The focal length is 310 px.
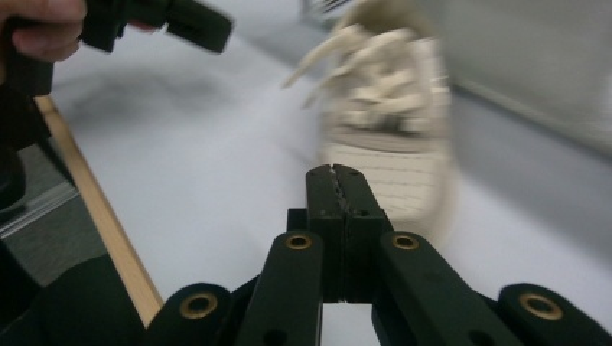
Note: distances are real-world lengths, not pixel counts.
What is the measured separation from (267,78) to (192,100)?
6.4 centimetres

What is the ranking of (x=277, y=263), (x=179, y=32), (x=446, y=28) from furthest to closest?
(x=446, y=28)
(x=179, y=32)
(x=277, y=263)

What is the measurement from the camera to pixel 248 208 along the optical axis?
0.607 ft

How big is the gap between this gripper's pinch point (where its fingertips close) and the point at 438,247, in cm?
7.9

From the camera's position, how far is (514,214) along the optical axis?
0.536 ft

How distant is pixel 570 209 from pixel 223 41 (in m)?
0.249

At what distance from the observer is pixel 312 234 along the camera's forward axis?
0.076m

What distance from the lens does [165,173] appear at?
20.9 cm

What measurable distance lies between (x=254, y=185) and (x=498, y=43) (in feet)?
0.741

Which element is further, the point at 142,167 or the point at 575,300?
the point at 142,167

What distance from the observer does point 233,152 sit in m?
0.214

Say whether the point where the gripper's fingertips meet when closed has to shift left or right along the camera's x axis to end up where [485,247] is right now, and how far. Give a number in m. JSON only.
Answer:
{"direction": "right", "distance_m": 0.081}

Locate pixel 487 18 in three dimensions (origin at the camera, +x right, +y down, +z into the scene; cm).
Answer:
(16.1, -13.8, 27.4)

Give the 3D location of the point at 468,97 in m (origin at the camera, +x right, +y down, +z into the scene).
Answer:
(0.116, -0.054, 0.220)

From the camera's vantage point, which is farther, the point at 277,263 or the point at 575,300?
the point at 575,300

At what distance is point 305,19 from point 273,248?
0.976ft

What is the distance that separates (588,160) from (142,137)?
0.290 meters

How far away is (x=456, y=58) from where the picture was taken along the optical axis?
9.68 inches

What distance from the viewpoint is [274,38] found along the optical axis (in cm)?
29.8

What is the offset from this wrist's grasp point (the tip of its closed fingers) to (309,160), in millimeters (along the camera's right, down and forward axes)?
(-6, -17, 90)

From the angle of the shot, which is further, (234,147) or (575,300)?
(234,147)

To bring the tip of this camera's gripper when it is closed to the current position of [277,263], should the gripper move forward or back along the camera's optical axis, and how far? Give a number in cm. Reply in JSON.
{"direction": "back", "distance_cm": 4.7}

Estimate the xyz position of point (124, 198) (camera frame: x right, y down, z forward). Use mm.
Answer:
(-115, 16, 200)

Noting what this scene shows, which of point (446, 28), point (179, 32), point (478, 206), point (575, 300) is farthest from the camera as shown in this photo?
point (446, 28)

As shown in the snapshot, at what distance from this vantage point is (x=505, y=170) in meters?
0.180

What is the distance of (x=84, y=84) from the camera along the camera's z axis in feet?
0.941

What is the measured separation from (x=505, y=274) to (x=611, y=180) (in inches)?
3.41
